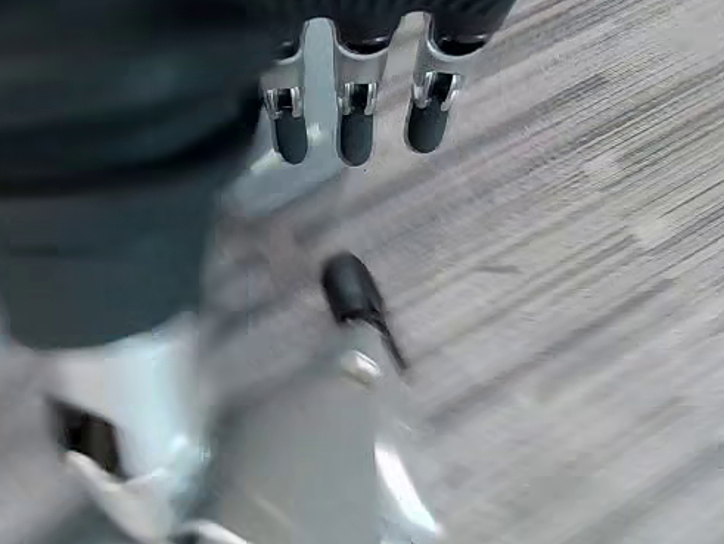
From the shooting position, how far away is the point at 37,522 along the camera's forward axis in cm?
51.6

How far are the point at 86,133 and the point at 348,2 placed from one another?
0.172 ft

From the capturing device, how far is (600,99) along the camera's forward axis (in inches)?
27.07

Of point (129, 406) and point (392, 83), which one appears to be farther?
point (392, 83)

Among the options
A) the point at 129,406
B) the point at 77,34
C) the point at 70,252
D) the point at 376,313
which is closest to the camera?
the point at 77,34

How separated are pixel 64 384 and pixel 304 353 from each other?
0.417 meters

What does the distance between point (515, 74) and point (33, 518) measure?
2.807 ft

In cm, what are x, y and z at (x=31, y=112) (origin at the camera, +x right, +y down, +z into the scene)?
(-5.6, -2.7, 7.3)

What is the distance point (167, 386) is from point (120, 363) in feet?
0.095

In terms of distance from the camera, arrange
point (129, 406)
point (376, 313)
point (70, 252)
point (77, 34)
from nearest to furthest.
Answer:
point (77, 34) < point (70, 252) < point (129, 406) < point (376, 313)

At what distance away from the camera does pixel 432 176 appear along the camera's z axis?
65.3cm

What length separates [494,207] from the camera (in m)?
0.648

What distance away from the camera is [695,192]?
26.32 inches

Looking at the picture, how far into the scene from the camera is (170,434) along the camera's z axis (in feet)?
0.694

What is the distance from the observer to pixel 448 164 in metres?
0.658

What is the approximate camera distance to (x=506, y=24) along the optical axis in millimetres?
707

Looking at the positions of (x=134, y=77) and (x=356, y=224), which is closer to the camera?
(x=134, y=77)

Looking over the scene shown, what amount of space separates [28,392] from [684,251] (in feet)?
2.842

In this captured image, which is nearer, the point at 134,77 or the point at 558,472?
the point at 134,77

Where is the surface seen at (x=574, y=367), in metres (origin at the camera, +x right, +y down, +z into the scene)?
(0.266, 0.121, 0.619)

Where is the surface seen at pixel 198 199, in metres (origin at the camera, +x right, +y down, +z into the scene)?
(-0.041, -0.018, 0.111)

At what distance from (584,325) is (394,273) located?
25.0 centimetres

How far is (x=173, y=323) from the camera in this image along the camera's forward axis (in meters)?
0.165
